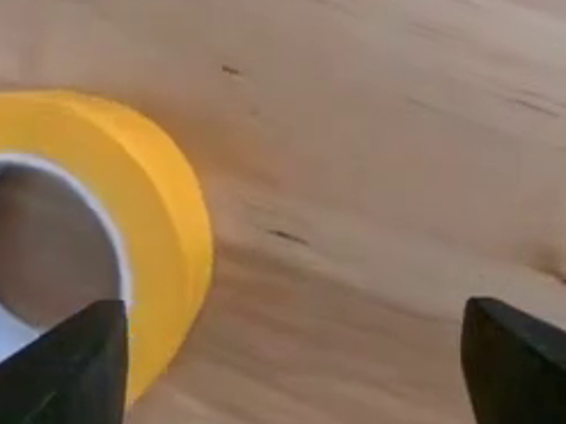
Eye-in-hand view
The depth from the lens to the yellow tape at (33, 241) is 6 inches.
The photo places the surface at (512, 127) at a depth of 5 inches.
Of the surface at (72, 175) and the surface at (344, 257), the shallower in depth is the surface at (72, 175).
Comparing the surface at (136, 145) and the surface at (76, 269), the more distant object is the surface at (76, 269).
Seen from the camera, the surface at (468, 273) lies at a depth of 6 inches.
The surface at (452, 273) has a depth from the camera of 6 inches.
